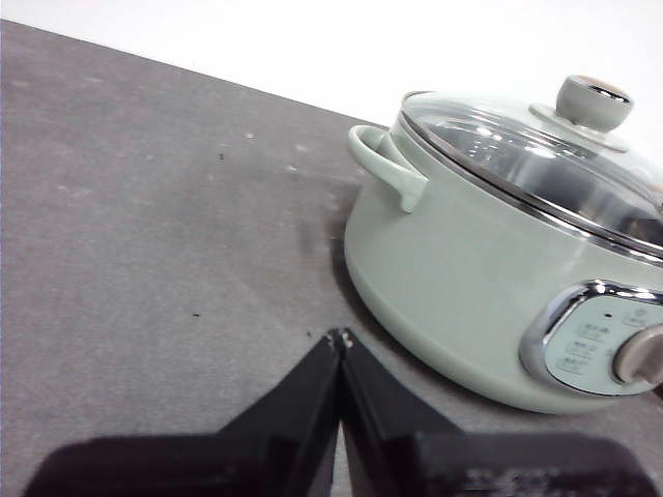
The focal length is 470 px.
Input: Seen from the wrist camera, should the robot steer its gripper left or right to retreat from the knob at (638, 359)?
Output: left
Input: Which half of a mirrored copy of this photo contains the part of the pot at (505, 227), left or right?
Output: left
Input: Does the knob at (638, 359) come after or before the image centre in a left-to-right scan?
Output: after
